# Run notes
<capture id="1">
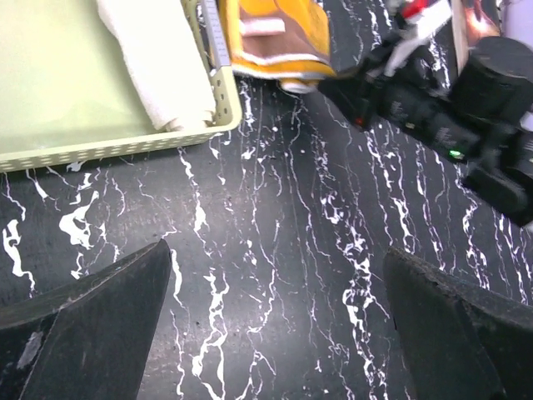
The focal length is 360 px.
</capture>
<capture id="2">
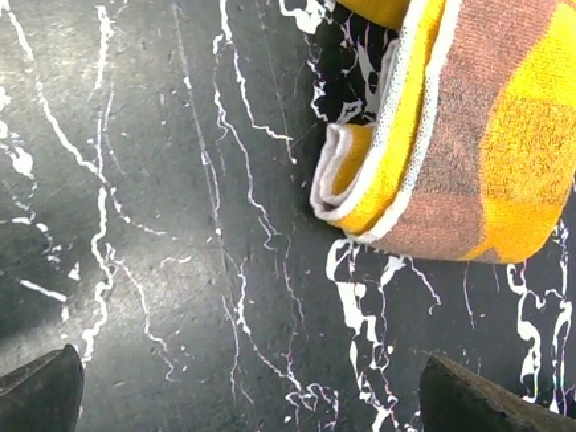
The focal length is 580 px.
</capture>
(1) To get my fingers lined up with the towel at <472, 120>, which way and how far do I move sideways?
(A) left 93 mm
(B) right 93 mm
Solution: (B) right 93 mm
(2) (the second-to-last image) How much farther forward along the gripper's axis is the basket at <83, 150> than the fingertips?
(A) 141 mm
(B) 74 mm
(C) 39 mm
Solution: (A) 141 mm
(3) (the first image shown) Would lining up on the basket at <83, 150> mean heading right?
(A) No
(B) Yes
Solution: (A) No
